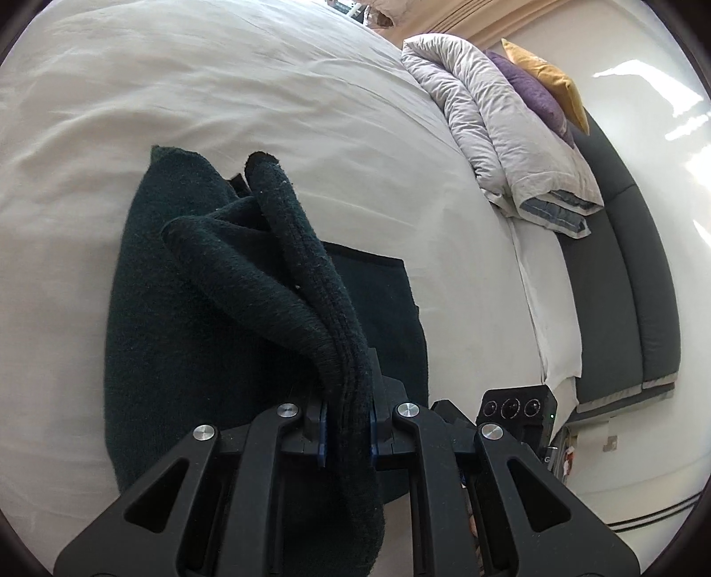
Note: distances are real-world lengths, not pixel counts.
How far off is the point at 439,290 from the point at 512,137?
738 millimetres

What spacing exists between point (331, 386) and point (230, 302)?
4.7 centimetres

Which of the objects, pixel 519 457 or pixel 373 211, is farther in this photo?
pixel 373 211

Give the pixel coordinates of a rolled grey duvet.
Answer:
(497, 124)

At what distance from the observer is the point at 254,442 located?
0.061m

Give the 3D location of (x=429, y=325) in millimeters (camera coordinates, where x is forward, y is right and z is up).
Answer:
(368, 112, -60)

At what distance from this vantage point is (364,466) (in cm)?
7.8

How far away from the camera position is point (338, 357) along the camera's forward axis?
8.6 cm

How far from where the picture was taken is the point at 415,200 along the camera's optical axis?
45.7 centimetres

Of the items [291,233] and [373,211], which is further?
[373,211]

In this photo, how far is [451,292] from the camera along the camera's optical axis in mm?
438

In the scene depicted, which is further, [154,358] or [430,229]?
[430,229]

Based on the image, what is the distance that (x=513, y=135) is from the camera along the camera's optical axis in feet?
2.331

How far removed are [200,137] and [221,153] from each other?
35mm

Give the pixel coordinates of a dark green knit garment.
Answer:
[187,320]

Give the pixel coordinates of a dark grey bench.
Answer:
(630, 266)

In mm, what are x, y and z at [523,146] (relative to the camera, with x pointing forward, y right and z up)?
(700, 595, 472)

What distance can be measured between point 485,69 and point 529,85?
22.6 centimetres

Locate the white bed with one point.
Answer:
(221, 89)

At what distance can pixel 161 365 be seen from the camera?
131 mm

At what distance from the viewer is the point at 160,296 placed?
13.9 centimetres
